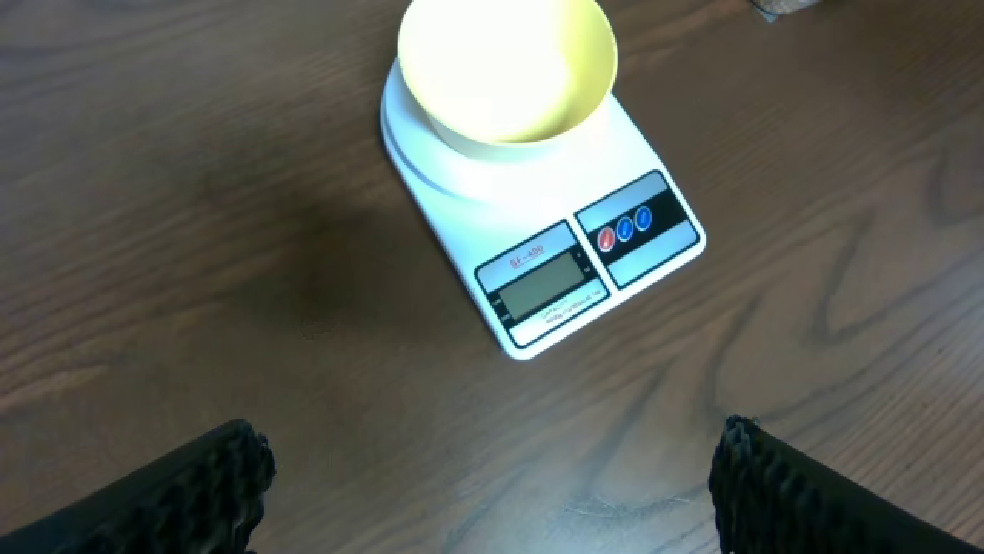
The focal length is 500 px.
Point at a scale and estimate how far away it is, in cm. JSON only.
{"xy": [565, 225], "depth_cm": 30.9}
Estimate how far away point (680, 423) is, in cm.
30.2
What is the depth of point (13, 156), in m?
0.315
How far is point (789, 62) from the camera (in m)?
0.385
